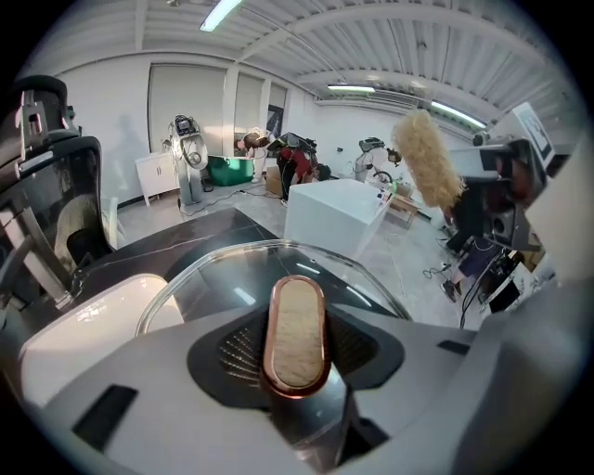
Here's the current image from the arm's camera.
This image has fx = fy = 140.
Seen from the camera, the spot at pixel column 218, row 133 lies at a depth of 2467 millimeters.
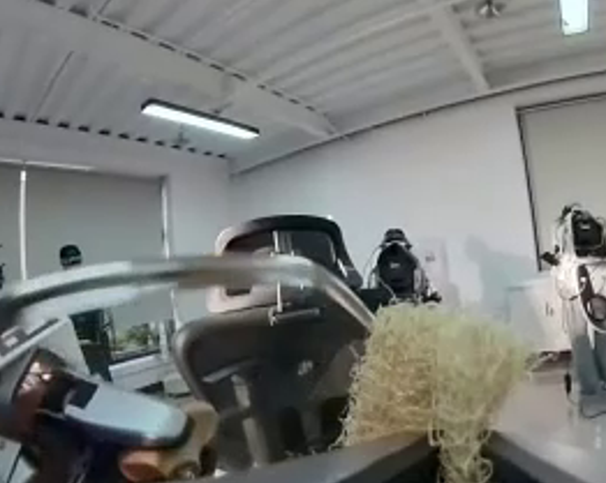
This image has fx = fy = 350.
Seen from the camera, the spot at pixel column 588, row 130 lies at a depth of 2536 millimeters.
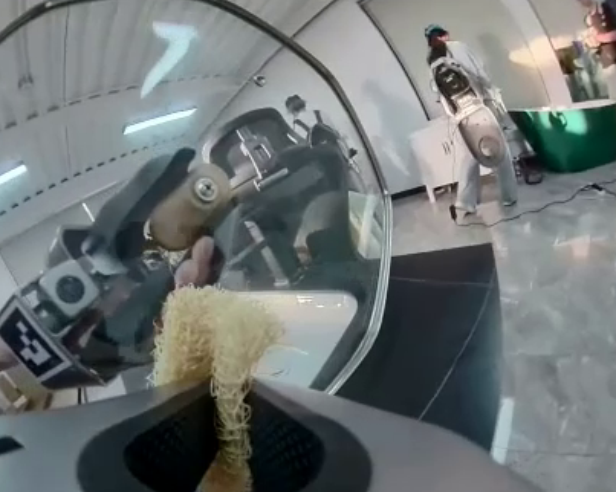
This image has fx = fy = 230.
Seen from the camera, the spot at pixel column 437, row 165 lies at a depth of 2512 millimeters.
